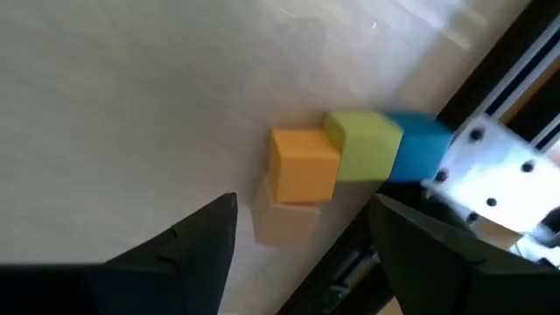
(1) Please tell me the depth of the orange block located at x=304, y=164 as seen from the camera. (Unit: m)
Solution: 0.137 meters
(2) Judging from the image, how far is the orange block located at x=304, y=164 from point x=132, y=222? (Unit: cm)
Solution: 11.9 centimeters
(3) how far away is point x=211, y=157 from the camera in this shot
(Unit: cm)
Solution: 16.4 centimeters
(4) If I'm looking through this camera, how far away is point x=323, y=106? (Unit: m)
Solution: 0.157 meters
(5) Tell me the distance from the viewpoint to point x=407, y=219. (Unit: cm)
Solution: 8.5 centimeters
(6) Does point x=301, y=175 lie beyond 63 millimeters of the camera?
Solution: yes
